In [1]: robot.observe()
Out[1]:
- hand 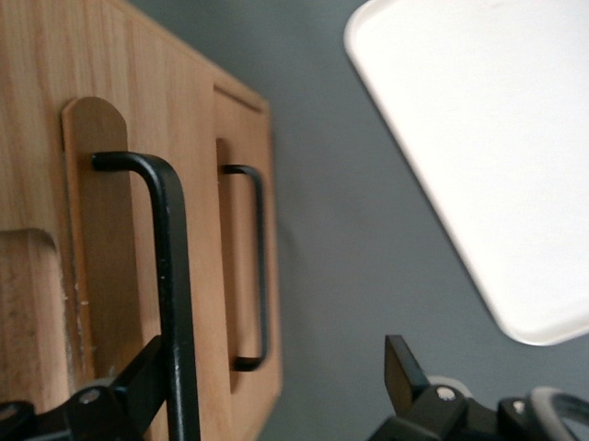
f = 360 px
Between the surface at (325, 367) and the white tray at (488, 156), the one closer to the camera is the white tray at (488, 156).
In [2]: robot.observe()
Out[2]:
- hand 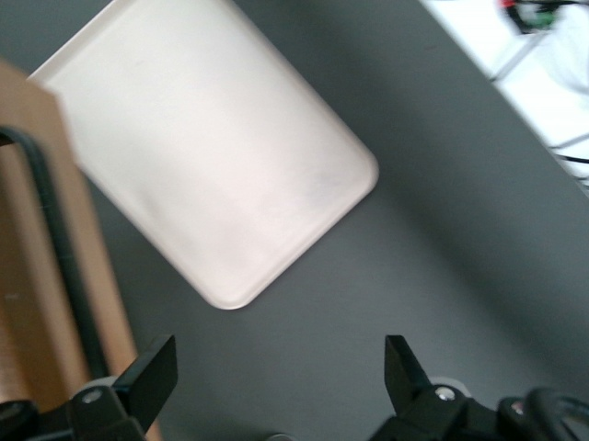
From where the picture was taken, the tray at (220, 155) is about 45 cm away.
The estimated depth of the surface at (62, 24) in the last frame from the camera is 44 cm.
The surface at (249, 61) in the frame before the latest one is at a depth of 40 cm.
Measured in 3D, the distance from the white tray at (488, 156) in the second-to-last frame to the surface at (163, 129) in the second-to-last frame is 31 cm.
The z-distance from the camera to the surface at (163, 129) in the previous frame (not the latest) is 20 cm.
